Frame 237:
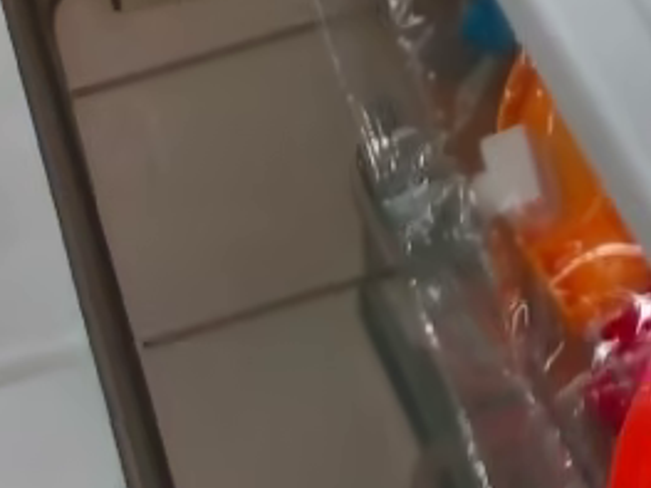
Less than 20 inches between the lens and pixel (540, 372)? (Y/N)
Y.
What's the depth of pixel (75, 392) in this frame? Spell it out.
Nineteen inches.
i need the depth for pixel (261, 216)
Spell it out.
Thirteen inches.
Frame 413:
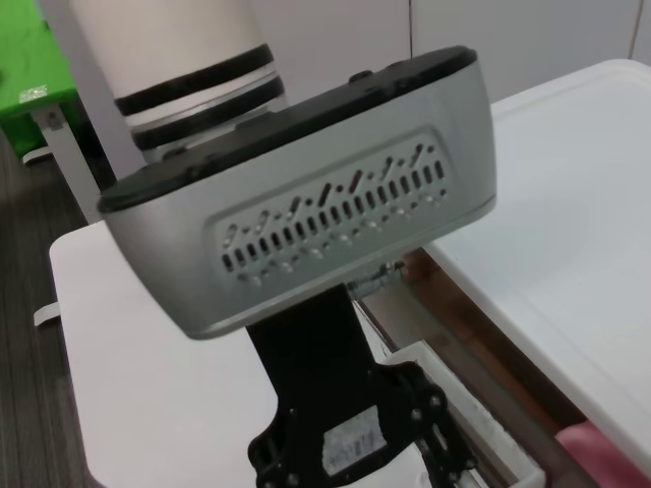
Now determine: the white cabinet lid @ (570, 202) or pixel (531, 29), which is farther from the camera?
Pixel (531, 29).
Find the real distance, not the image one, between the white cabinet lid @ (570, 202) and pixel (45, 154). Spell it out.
Eighty-two inches.
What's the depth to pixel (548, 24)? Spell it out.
Twenty-five inches.
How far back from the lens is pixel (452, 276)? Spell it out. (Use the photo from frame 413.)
Thirteen inches.
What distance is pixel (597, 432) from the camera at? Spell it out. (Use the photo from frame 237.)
Ten inches.
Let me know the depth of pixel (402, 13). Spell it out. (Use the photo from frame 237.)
Twelve inches.
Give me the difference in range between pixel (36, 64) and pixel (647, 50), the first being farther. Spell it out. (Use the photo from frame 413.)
Thirty-four inches.
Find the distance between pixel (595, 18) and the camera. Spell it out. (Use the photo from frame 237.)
Nine inches.
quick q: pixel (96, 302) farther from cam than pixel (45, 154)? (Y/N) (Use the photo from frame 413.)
N.
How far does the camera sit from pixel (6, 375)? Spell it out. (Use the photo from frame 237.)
Twenty inches.
